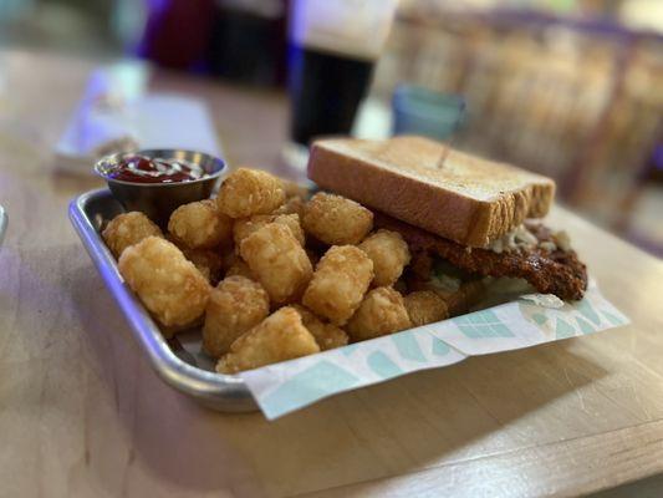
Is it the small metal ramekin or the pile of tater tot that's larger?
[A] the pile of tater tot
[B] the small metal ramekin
[A]
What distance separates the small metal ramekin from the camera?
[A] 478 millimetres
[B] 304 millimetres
[A]
